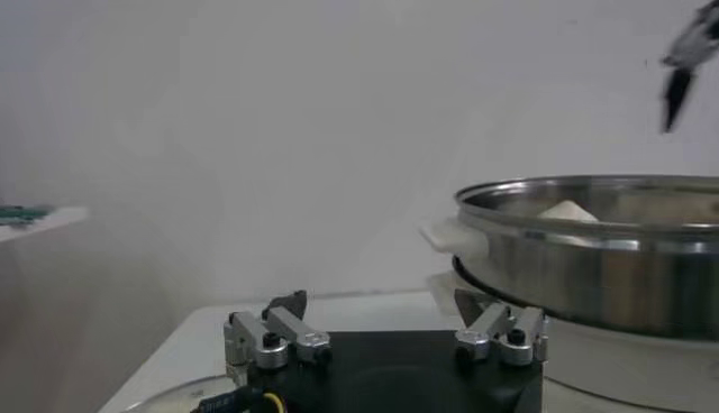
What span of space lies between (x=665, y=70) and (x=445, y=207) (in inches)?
17.70

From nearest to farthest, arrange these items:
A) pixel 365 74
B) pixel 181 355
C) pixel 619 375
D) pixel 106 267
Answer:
pixel 619 375, pixel 181 355, pixel 365 74, pixel 106 267

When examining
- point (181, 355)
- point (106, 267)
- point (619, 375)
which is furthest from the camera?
point (106, 267)

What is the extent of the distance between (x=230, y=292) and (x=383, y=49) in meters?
0.518

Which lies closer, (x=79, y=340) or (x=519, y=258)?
(x=519, y=258)

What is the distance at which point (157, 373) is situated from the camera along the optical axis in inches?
19.35

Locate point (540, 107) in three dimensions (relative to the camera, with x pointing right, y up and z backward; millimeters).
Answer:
(313, 181, -646)

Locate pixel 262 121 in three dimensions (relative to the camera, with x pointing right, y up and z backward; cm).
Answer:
(-17.4, 15.3, -63.7)

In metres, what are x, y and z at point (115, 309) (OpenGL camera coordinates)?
(-0.473, -0.189, -0.698)

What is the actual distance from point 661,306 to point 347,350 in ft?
0.678

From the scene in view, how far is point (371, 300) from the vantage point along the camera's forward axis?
0.676m

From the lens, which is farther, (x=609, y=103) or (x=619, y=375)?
(x=609, y=103)

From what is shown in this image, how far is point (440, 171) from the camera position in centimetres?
66.4

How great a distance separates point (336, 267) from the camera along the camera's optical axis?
0.694 meters

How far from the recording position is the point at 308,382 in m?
0.142

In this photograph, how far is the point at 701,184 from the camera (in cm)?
40.2

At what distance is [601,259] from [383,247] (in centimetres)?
46.5

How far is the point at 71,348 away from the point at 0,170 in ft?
1.158

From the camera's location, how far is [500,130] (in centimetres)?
65.2

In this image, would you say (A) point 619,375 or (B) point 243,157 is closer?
(A) point 619,375

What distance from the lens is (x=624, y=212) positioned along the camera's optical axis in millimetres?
445

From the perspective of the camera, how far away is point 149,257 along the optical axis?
68.0 cm

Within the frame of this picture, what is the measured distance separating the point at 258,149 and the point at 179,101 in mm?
155
